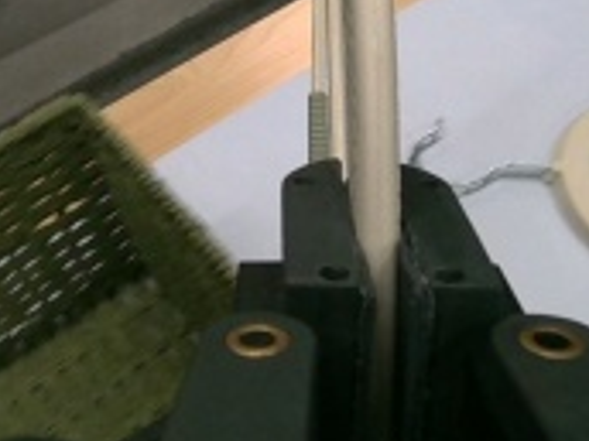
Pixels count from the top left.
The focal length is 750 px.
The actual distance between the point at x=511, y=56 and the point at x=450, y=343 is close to 17.9 inches.
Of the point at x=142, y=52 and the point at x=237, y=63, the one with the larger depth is the point at x=142, y=52.
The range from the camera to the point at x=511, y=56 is 19.6 inches.
